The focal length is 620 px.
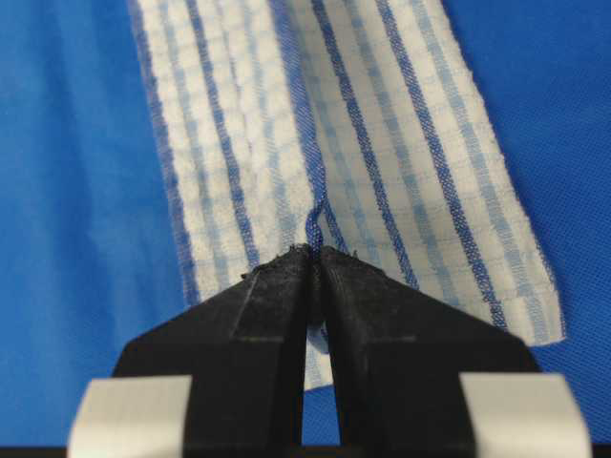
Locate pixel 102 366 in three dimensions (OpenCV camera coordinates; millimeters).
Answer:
(-78, 51, 243)

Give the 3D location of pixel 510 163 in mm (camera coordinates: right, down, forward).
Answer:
(77, -27, 230)

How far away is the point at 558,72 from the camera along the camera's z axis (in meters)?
0.24

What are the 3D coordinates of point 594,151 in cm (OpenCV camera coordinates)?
(10.8, -3.2, 22.9)

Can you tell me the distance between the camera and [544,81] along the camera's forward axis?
0.24 meters

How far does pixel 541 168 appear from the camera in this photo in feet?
0.75

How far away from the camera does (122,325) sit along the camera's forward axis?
0.25 m

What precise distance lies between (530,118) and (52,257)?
7.84 inches

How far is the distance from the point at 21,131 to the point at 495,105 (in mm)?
205

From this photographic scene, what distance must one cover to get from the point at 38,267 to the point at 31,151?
0.06 m

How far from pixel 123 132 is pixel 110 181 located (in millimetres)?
22

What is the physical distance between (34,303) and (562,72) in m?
0.23

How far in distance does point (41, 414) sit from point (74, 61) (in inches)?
6.08

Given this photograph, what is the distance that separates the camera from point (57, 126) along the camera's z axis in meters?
0.28

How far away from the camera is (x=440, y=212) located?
0.23 m

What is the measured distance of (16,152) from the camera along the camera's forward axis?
10.93 inches

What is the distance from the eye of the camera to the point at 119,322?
0.807 feet

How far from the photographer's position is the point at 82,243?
258 mm
